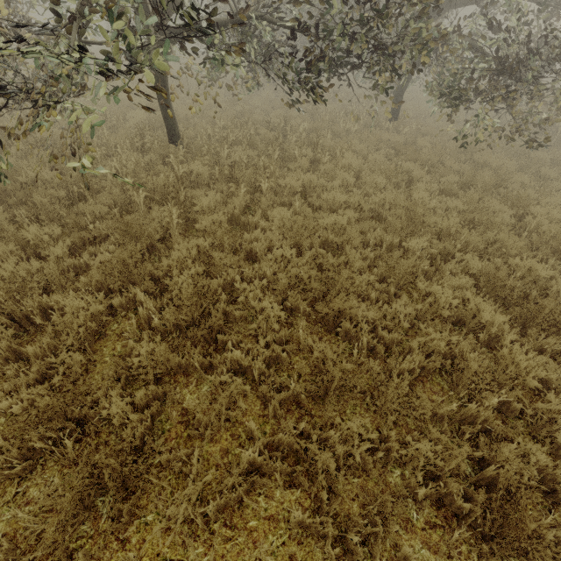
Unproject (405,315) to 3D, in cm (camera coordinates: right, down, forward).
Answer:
(193, 53, 433)

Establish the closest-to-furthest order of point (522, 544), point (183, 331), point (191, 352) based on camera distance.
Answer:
point (522, 544) < point (191, 352) < point (183, 331)

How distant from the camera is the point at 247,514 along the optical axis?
99.0 inches

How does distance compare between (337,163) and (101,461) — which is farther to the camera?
(337,163)

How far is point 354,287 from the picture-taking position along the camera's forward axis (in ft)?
13.9

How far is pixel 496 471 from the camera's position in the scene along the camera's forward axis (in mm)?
2633

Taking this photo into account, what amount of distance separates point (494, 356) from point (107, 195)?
7563 mm

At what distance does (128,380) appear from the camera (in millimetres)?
3322

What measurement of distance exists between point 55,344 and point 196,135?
8424 millimetres

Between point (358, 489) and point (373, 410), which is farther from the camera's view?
point (373, 410)

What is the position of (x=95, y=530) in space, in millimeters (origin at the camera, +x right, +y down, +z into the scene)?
(-1553, 2107, 2361)

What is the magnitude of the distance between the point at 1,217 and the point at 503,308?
28.6ft

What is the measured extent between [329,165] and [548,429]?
23.4 feet

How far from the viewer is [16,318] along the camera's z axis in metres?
3.62

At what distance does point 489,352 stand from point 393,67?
664 cm

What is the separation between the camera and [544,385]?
3562 mm

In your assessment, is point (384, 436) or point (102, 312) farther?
point (102, 312)

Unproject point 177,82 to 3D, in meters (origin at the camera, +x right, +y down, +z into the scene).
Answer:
(-5.96, -11.44, 16.23)

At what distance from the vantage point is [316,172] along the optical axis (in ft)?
25.8

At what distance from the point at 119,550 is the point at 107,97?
4.19 m

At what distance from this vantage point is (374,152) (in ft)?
33.4

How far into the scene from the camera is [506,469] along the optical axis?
242cm

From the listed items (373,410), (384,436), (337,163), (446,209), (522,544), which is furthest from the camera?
(337,163)
